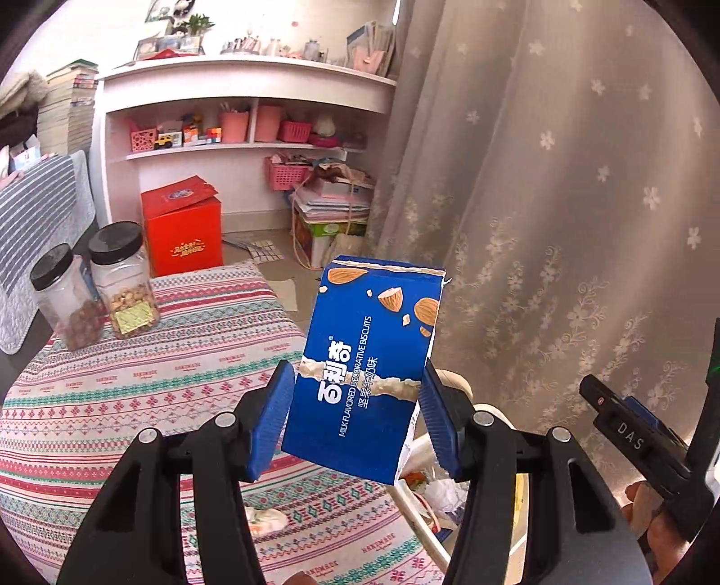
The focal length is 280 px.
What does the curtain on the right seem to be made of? It seems to be made of fabric.
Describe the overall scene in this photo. A black gripper with blue pads holds a printed carton above an open bin, next to a table with a colourful striped cloth. Two clear jars and a red box sit toward the left, with a white shelf unit holding pink containers behind them. A long grey-beige curtain with a floral pattern hangs on the right.
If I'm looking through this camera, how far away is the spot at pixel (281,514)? 213mm
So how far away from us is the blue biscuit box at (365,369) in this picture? 119mm
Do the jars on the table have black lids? Yes, they do.
